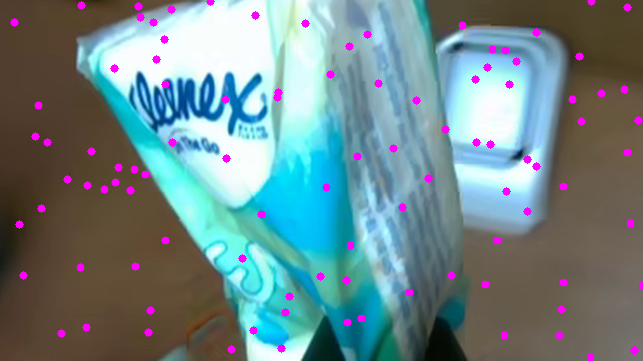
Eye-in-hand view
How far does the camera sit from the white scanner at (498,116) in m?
Approx. 0.356 metres.
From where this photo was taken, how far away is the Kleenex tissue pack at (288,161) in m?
Approx. 0.070 metres.
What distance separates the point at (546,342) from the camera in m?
Approx. 0.360 metres.
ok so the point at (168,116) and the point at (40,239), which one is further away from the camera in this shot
The point at (40,239).
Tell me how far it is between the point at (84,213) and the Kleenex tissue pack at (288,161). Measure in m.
Approx. 0.541 metres.
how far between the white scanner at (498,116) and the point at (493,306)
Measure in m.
Approx. 0.133 metres.
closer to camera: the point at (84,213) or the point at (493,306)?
The point at (493,306).
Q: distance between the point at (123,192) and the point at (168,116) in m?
Approx. 0.507 metres.
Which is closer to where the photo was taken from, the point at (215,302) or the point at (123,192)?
The point at (215,302).
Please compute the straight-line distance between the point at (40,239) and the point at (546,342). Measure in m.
Approx. 0.463 metres.
